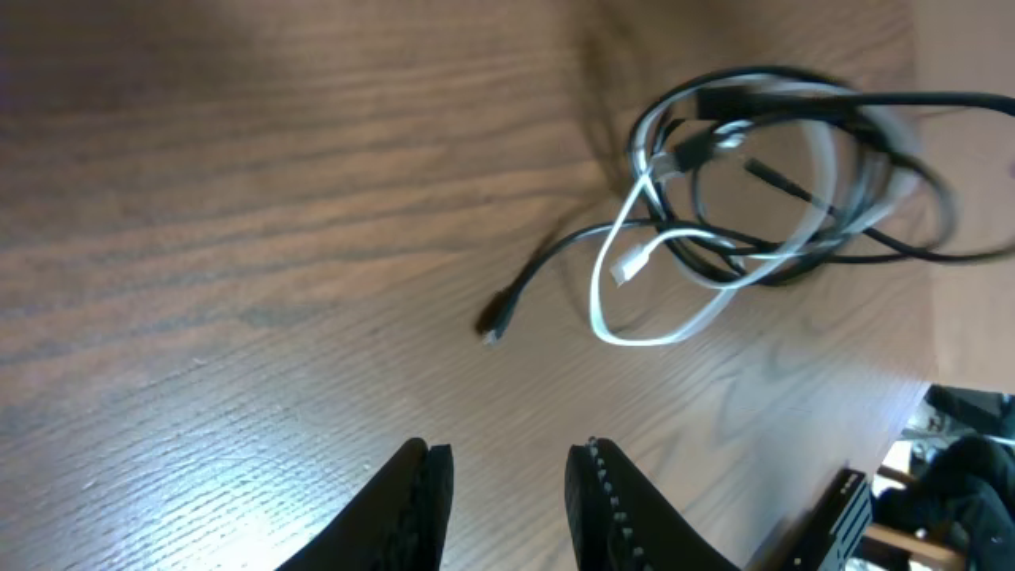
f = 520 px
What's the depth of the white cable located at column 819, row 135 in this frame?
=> From the lens, the white cable located at column 819, row 135 is about 50.2 cm away.
